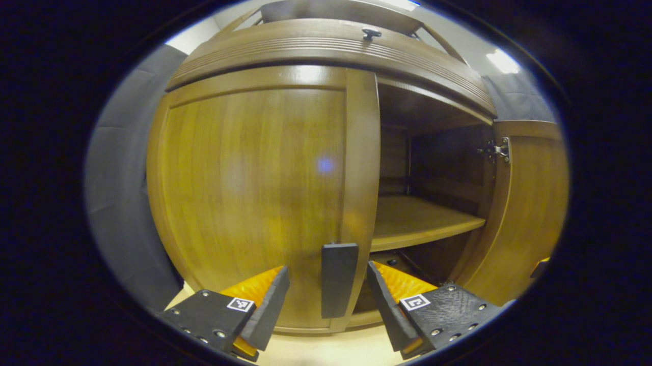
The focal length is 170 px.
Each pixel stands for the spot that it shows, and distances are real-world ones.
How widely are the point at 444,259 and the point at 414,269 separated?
147 mm

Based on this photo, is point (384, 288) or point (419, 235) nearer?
point (384, 288)

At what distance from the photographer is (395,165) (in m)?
0.462

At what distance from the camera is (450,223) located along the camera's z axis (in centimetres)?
19.1

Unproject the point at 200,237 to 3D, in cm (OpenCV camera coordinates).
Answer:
(-12.4, 5.7, 12.0)

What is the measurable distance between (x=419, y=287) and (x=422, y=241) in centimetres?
11.5

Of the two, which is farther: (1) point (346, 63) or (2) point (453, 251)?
(2) point (453, 251)

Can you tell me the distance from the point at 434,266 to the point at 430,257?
0.108ft

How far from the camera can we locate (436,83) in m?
0.118

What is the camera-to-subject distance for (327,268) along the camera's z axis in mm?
113

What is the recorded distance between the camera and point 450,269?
0.246 metres

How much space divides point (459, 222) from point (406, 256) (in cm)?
34.9

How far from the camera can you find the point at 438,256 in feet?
0.999

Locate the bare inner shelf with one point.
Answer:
(423, 221)

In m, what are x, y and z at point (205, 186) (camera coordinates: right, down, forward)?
(-0.104, 0.000, 0.113)

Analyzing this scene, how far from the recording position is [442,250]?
0.294m

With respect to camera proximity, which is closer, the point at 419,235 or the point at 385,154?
the point at 419,235

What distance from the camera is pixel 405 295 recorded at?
0.071 m
